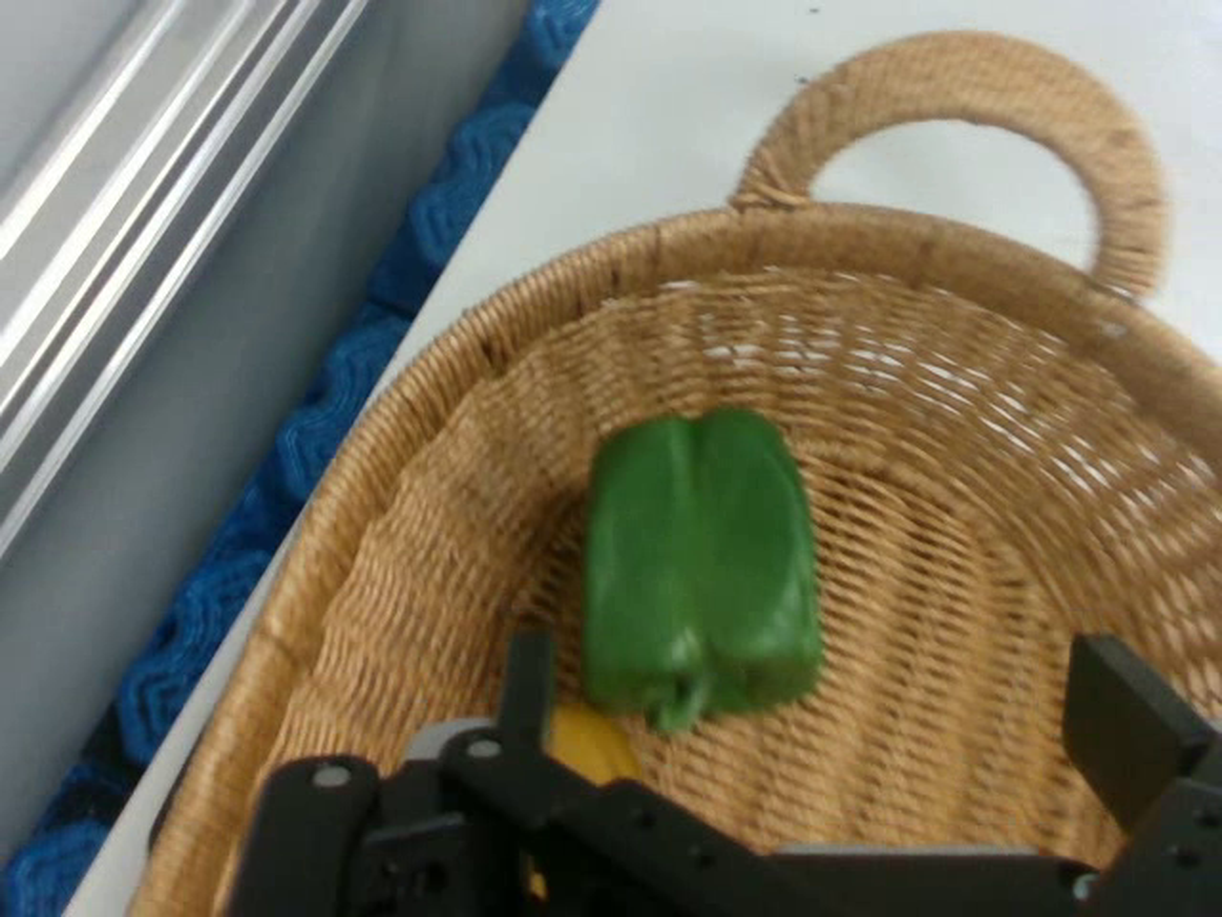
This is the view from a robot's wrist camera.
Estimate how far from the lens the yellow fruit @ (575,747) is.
Depth: 29.0cm.
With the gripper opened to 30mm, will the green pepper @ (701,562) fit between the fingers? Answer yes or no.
no
